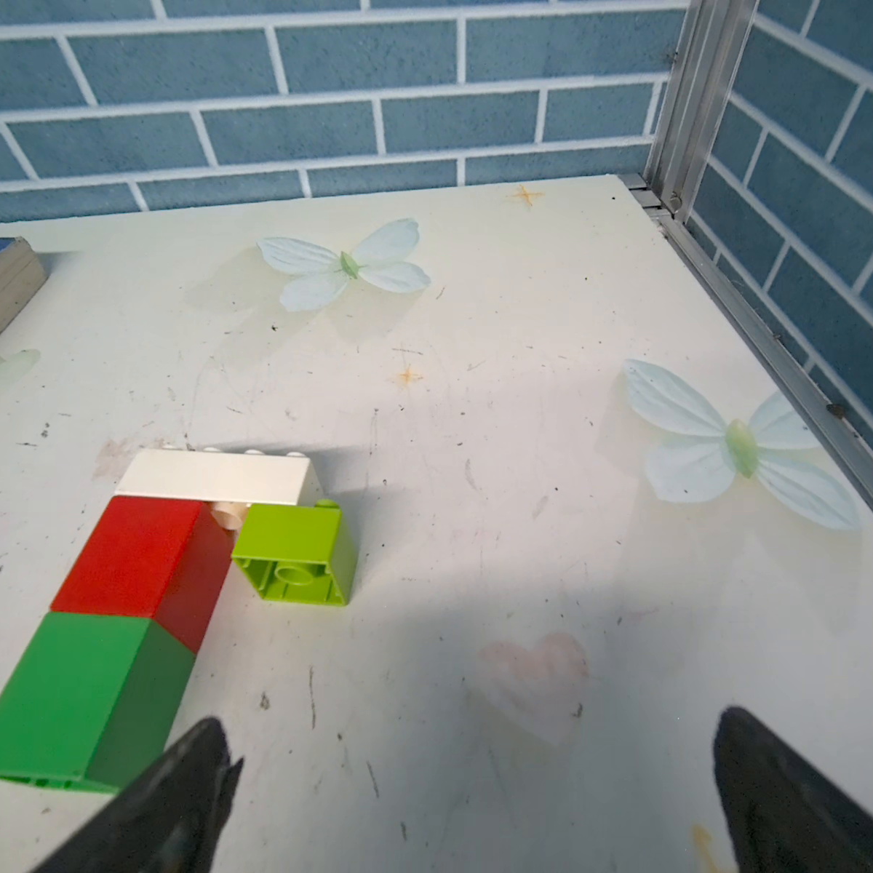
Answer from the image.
Input: What's the range from the camera to the red brick located at <148, 544>? [inches]
Output: Around 6.3 inches.
Input: remaining end effector advance to the lime brick located at <295, 551>? [inches]
Output: 2.5 inches from the fingertips.
Input: Is the green brick located at <87, 695> left or right of the gripper, and by how much? [inches]
Output: I'd say 4.0 inches to the left.
Input: How far to the side of the end effector does the lime brick located at <295, 551> lie? [inches]
Output: Roughly 2.1 inches to the left.
Input: Compute the displacement from the fingertips to the white brick located at <214, 477> in the end-effector frame. [inches]
Output: 3.5 inches to the left, 0.0 inches up and 3.6 inches forward in the gripper frame.
Input: How far should the end effector advance along its axis to be level with the green brick located at <87, 695>? [inches]
Output: Roughly 1.1 inches ahead of the tips.
